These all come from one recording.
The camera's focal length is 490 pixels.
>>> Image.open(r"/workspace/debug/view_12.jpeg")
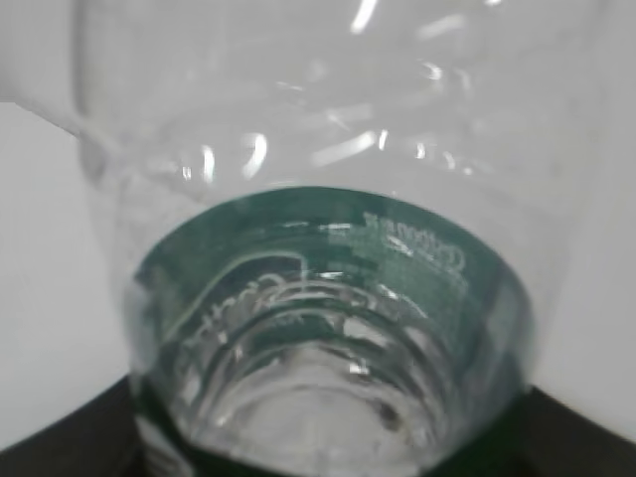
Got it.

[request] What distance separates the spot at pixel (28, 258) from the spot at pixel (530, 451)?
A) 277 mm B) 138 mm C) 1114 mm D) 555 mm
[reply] D
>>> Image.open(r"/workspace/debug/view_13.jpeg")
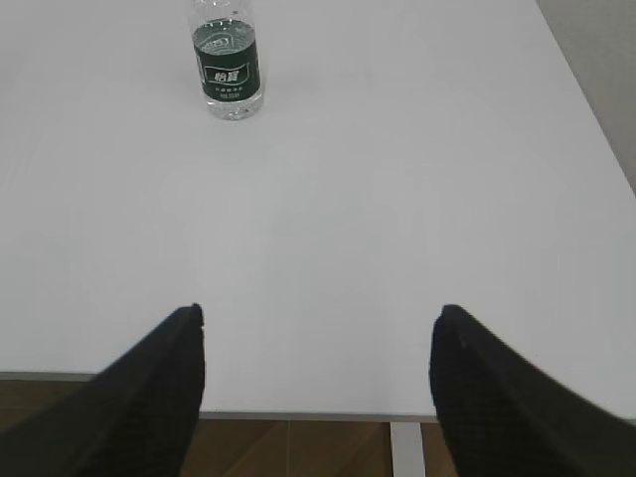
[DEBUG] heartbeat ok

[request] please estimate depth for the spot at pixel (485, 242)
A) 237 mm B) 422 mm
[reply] B
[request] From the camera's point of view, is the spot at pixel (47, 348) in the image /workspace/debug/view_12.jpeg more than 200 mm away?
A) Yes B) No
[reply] A
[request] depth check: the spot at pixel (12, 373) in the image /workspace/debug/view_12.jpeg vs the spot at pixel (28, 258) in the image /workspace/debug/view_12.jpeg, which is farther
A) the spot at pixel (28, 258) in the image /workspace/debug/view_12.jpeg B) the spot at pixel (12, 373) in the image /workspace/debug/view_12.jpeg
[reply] A
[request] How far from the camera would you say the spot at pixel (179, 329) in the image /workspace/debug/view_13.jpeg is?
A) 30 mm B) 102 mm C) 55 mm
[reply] B
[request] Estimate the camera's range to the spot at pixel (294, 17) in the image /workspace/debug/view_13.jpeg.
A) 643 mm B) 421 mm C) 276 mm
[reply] A
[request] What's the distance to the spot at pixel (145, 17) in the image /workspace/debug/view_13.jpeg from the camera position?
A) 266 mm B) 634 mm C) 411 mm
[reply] B
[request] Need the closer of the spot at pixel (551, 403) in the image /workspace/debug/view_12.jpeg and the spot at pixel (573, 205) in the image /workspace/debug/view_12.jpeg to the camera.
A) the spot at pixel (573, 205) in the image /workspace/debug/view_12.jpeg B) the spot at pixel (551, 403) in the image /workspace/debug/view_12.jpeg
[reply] B
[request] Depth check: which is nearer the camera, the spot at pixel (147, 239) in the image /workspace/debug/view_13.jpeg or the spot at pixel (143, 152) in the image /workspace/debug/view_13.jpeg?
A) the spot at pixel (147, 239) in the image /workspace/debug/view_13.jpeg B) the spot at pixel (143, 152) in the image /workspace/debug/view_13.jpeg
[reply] A
